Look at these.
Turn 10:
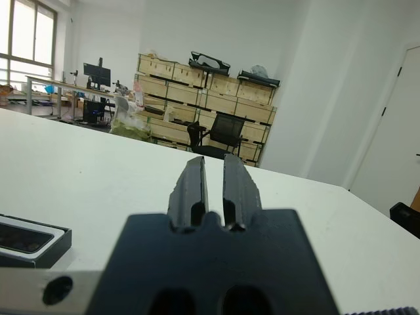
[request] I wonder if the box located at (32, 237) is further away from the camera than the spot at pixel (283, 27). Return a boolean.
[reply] False
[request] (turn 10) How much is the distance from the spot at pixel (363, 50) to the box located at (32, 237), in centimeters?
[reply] 322
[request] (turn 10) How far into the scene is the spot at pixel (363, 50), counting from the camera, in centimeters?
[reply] 229
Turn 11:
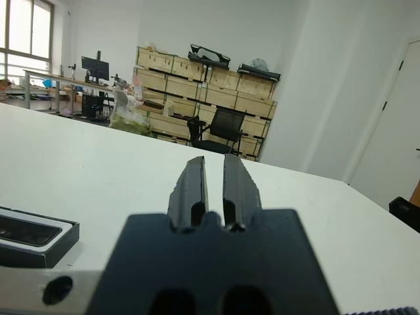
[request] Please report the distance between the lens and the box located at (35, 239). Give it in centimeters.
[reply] 17
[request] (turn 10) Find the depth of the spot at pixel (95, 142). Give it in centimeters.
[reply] 58
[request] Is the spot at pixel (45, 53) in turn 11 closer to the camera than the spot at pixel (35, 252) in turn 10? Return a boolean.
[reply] False
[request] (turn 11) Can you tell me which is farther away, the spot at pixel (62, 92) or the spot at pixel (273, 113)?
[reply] spot at pixel (62, 92)
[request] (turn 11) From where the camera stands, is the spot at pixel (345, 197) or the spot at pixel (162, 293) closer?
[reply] spot at pixel (162, 293)
